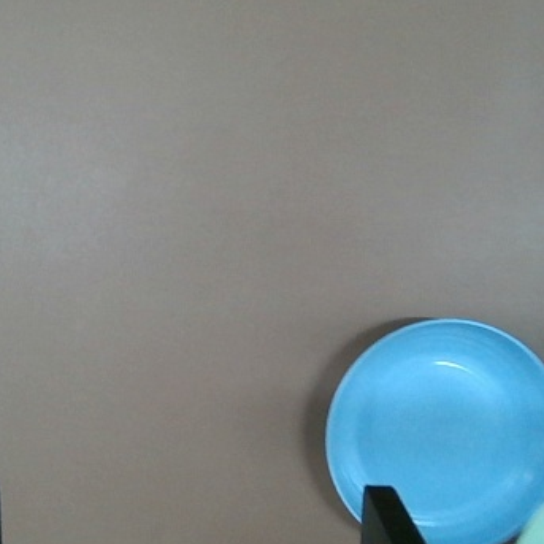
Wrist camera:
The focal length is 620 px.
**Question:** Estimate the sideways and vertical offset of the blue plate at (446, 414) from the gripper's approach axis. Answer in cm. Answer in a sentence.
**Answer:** It's 20.0cm right and 8.0cm down.

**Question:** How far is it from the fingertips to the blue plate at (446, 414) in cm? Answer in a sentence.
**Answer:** The blue plate at (446, 414) is 41.0cm away.

